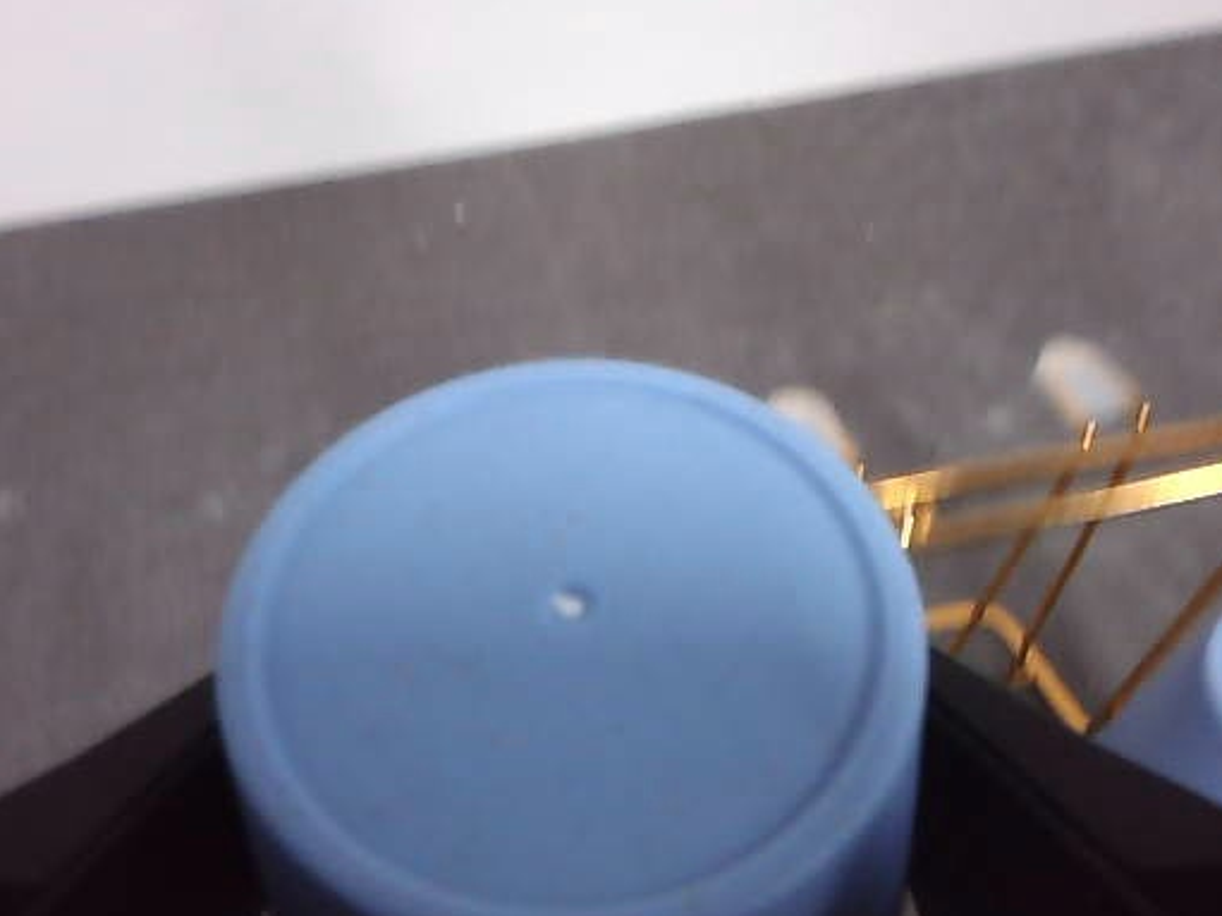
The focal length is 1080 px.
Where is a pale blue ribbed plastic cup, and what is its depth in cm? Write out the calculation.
Location: (575, 649)
Opposite edges: (218, 680), (924, 686)
Size in pixels = sqrt((924 - 218)^2 + (686 - 680)^2) = 706 px
Physical size ≈ 5.6 cm
Distance from the camera = focal length * physical size / size in pixels = 1080 * 5.6 / 706 = 8.6 cm
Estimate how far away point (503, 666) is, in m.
0.09
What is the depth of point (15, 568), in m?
0.43
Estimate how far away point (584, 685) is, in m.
0.08
